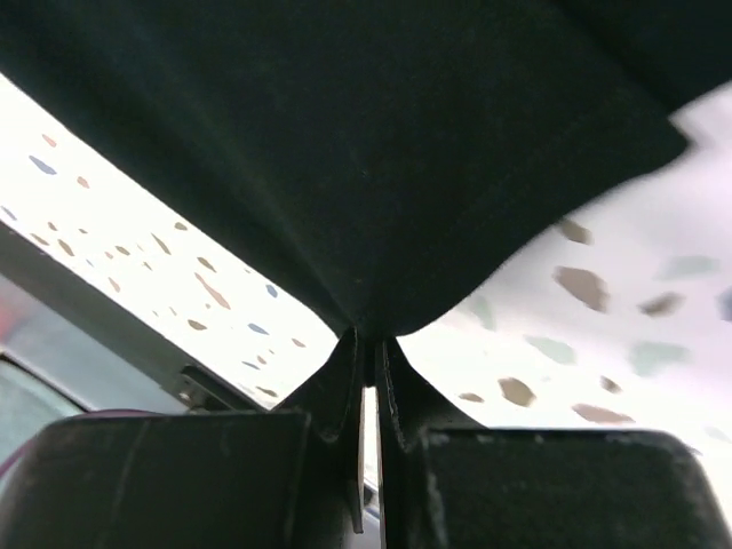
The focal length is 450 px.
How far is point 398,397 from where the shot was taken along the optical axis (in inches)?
3.40

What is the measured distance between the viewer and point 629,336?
147 millimetres

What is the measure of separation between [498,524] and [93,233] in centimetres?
31.6

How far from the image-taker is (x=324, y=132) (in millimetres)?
144

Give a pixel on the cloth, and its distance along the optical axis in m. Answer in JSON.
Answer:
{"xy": [366, 172], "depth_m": 0.148}

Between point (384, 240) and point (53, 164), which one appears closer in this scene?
point (384, 240)

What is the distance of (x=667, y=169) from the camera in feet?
0.35

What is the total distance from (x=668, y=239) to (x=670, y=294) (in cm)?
2.0

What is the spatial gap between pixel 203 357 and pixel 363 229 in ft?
0.80

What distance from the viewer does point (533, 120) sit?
0.375 feet

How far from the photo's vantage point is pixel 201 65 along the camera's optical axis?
14.6 centimetres

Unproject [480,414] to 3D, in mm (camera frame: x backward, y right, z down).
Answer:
(-225, 53, 67)

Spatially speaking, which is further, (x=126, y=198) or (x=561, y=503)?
(x=126, y=198)

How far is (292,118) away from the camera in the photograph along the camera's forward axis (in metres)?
0.15

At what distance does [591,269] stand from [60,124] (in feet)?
0.78

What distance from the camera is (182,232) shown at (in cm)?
22.9

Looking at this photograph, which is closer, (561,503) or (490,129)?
(561,503)

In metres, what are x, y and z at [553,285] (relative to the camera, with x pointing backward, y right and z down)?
(-0.146, 0.058, 0.001)
